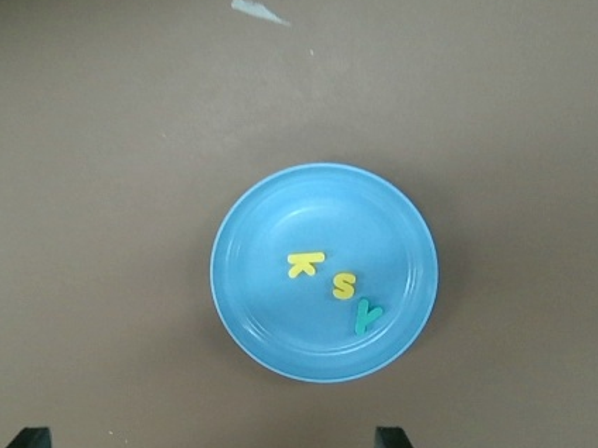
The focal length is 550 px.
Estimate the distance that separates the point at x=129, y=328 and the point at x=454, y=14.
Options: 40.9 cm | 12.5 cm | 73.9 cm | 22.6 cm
40.9 cm

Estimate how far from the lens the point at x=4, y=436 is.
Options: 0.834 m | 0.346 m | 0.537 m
0.537 m

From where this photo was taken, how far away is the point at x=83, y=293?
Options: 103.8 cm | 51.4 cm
51.4 cm

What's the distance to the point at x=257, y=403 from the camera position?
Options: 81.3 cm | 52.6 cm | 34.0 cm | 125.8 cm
52.6 cm

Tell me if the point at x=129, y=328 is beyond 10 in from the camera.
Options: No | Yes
Yes

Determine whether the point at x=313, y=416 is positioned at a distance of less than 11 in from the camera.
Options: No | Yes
No

